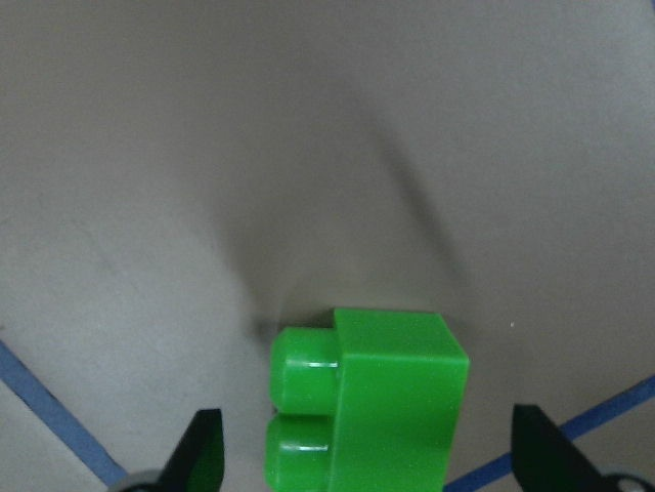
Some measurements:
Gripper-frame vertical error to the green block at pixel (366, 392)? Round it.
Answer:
0.02 m up
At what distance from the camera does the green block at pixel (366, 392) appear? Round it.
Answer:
approximately 0.14 m
